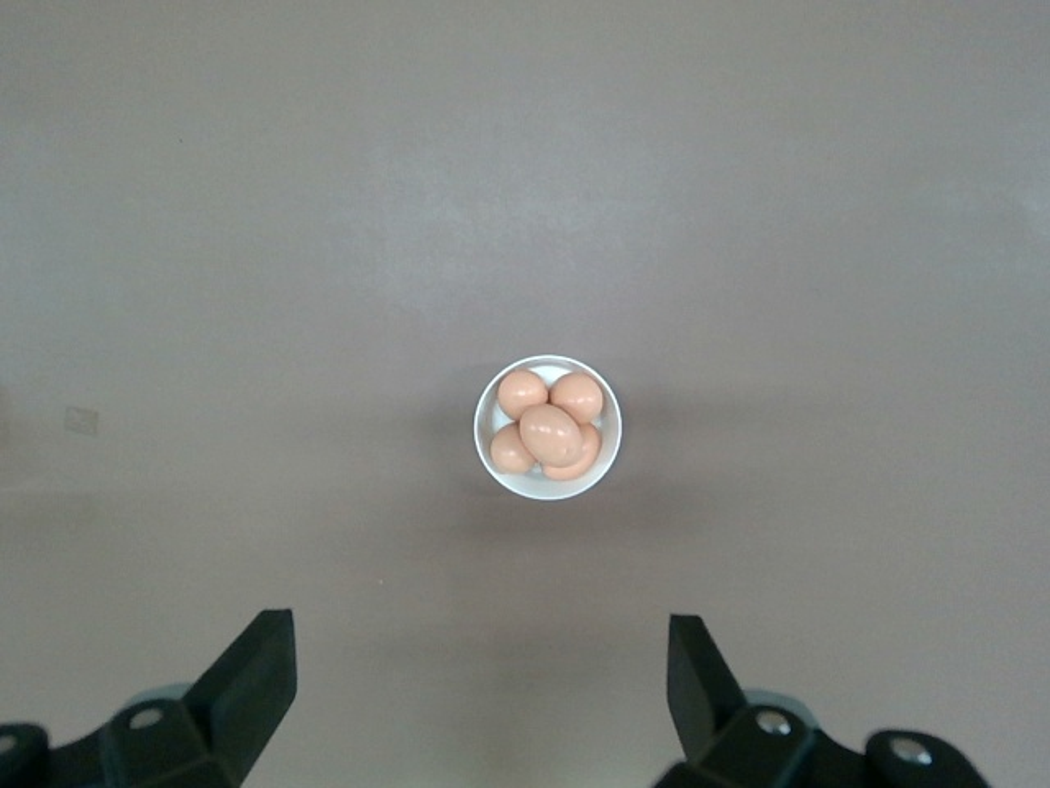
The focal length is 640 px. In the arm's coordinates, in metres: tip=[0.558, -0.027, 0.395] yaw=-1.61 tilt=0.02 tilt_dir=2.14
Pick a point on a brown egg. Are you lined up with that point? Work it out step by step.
Brown egg: at (552, 435)
Going straight down, the gripper lands at: (517, 417)
Offset right in the picture: about 0.026 m
Offset up in the picture: about -0.010 m
Picture right, in the arm's axes = (cos(yaw), sin(yaw)) = (cos(-1.61), sin(-1.61)) = (-0.039, -0.999)
Picture up, in the arm's axes = (-sin(yaw), cos(yaw)) = (0.999, -0.039)
Move = offset right * picture right + offset up * picture up = 0.026 * (-0.039, -0.999) + (-0.010) * (0.999, -0.039) = (-0.011, -0.026) m
Target = tip + move = (0.558, -0.027) + (-0.011, -0.026) = (0.547, -0.053) m
Length of the move = sqrt((-0.011)^2 + (-0.026)^2) = 0.028 m
Lined up (within 0.02 m)? 0.028 >= 0.02, so no
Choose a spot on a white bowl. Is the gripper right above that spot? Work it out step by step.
White bowl: at (534, 485)
Going straight down, the gripper lands at: (517, 417)
Offset right in the picture: about 0.012 m
Offset up in the picture: about -0.059 m
Picture right, in the arm's axes = (cos(yaw), sin(yaw)) = (cos(-1.61), sin(-1.61)) = (-0.039, -0.999)
Picture up, in the arm's axes = (-sin(yaw), cos(yaw)) = (0.999, -0.039)
Move = offset right * picture right + offset up * picture up = 0.012 * (-0.039, -0.999) + (-0.059) * (0.999, -0.039) = (-0.059, -0.010) m
Target = tip + move = (0.558, -0.027) + (-0.059, -0.010) = (0.499, -0.037) m
Length of the move = sqrt((-0.059)^2 + (-0.010)^2) = 0.060 m
Lined up (within 0.02 m)? 0.060 >= 0.02, so no
